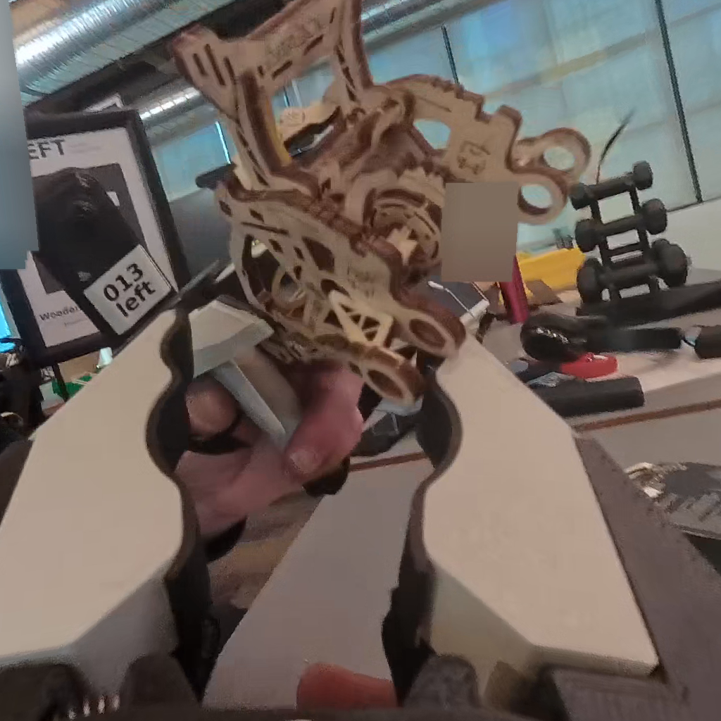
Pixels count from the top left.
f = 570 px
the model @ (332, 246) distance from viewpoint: 0.115 m
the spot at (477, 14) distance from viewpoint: 4.826 m
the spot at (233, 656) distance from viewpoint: 0.373 m
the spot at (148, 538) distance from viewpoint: 0.071 m
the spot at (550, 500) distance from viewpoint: 0.083 m
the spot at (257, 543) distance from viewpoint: 0.616 m
